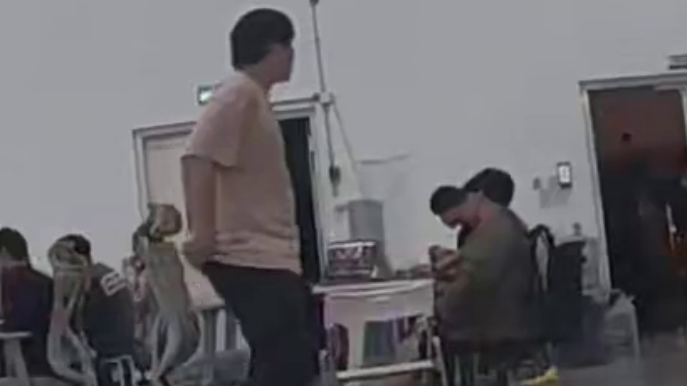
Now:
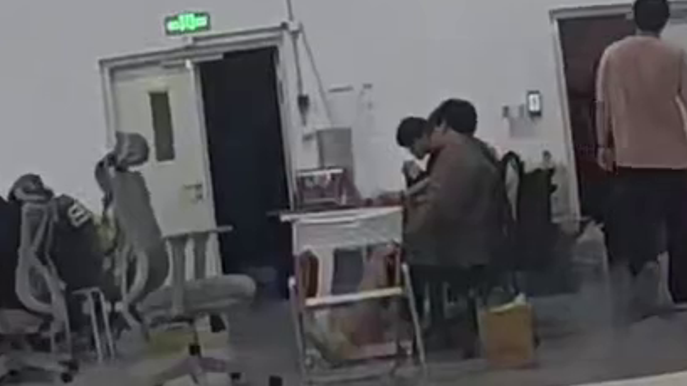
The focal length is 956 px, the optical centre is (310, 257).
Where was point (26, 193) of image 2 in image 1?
[60, 259]
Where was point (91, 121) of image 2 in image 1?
[125, 190]
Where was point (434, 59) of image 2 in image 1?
[466, 130]
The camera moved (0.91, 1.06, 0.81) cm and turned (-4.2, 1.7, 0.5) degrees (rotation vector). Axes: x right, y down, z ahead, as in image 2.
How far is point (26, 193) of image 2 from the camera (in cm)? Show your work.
In image 1: (60, 259)
Lens distortion: too large to triangulate
Estimated depth ≈ 489.6 cm
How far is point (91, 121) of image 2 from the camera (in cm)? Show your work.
In image 1: (125, 190)
Lens distortion: small
Corrected for the turn = (125, 190) rotated by (4.2, -1.7, -0.5) degrees = (93, 120)
Disparity in x = 93 − 91 = 2 px, too small to triangulate
Estimated depth ≈ 727.0 cm
